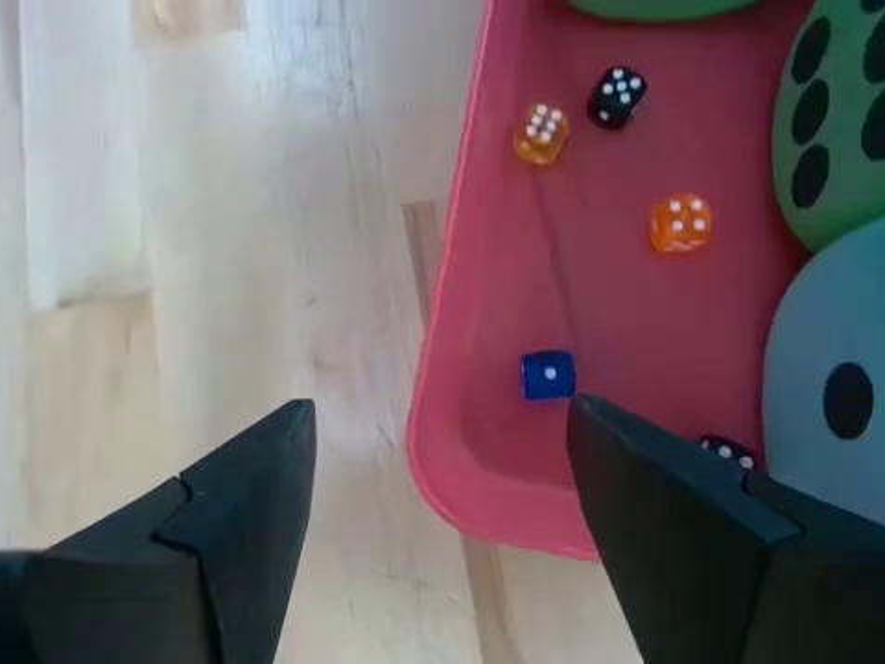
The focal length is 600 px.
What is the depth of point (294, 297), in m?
0.196
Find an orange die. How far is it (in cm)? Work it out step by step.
Location: (541, 137)
Opposite edges: (528, 161), (554, 110)
Span in the image = √((554 - 528)² + (161 - 110)²) = 57 px
True span ≈ 1.7 cm
Depth = focal length · true span / span in the image = 600 · 1.7 / 57 = 17.9 cm
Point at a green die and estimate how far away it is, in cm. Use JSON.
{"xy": [882, 118], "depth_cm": 13.5}
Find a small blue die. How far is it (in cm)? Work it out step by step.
Location: (550, 366)
Opposite edges: (522, 375), (576, 375)
Span in the image = 576 - 522 = 54 px
True span ≈ 1.5 cm
Depth = focal length · true span / span in the image = 600 · 1.5 / 54 = 16.7 cm
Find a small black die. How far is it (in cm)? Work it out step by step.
Location: (618, 93)
Opposite edges: (596, 85), (635, 109)
Span in the image = √((635 - 596)² + (109 - 85)²) = 46 px
True span ≈ 1.4 cm
Depth = focal length · true span / span in the image = 600 · 1.4 / 46 = 18.3 cm
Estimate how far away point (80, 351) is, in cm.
19.9
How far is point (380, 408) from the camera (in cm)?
18.7
